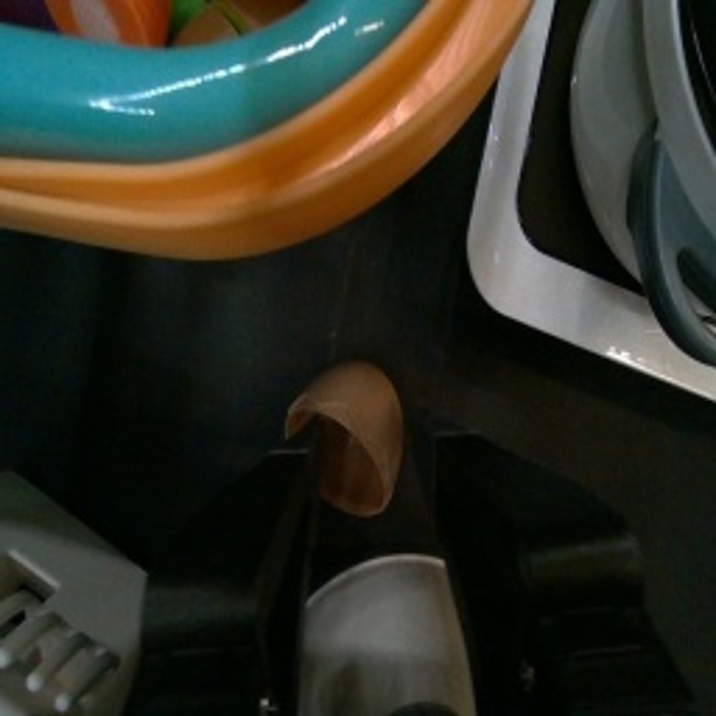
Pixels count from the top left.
which nearer the spot at pixel (x=158, y=608) or the spot at pixel (x=202, y=275) = spot at pixel (x=158, y=608)
closest between the spot at pixel (x=213, y=591) and the spot at pixel (x=574, y=194) = spot at pixel (x=213, y=591)
the spot at pixel (x=502, y=169) depth from viewpoint (inches) = 5.9
depth reading for the spot at pixel (x=163, y=527) (inches) = 6.3
